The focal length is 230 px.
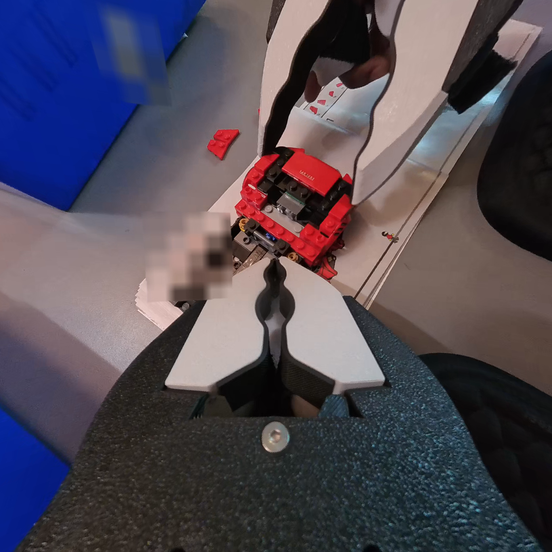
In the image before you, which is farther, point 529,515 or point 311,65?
point 311,65

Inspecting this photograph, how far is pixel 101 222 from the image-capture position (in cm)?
18.0

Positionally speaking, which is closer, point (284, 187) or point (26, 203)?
point (284, 187)

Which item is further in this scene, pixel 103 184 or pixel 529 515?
pixel 103 184

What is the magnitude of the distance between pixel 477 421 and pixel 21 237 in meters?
0.317

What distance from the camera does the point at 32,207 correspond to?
0.190 metres

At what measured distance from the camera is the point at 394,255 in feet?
0.496

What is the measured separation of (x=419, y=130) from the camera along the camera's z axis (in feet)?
0.334

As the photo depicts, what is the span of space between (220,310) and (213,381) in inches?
1.18

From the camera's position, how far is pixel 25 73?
0.437 ft

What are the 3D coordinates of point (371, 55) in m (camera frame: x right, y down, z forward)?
(0.062, -0.145, 0.152)

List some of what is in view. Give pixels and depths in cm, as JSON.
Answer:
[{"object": "white instruction booklet", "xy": [388, 215], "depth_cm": 15.9}]

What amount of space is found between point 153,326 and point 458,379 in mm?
175

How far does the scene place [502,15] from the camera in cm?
7.9

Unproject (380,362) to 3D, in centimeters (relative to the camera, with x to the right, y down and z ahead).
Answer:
(3.1, 2.6, 6.9)

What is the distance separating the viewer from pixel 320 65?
14.2cm

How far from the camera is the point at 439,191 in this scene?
6.42 inches

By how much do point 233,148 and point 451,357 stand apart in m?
0.208
